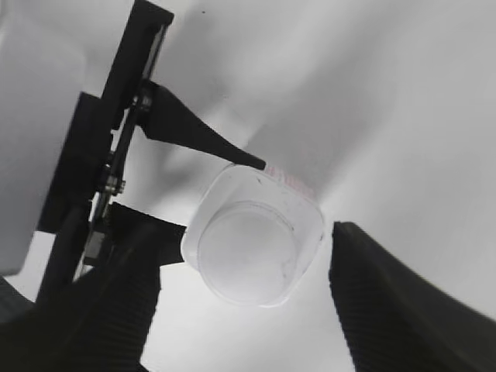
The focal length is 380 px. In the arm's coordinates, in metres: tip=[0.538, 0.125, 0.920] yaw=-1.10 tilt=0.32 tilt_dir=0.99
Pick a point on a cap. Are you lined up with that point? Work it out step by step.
Cap: pixel (246, 251)
Where the gripper would land: (256, 227)
Offset right in the image ≈ -0.004 m
Offset up in the image ≈ -0.009 m
Image right, in the arm's axes = (cos(yaw), sin(yaw)) = (cos(-1.10), sin(-1.10)) = (0.454, -0.891)
Image up, in the arm's axes = (-sin(yaw), cos(yaw)) = (0.891, 0.454)
Move = offset right × image right + offset up × image up = -0.004 × (0.454, -0.891) + (-0.009) × (0.891, 0.454) = (-0.010, -0.001) m
Target = tip + move = (0.538, 0.125) + (-0.010, -0.001) = (0.528, 0.124) m
Distance to move = √((-0.010)² + (-0.001)²) = 0.010 m
Lined up (within 0.02 m)? 0.010 < 0.02, so yes
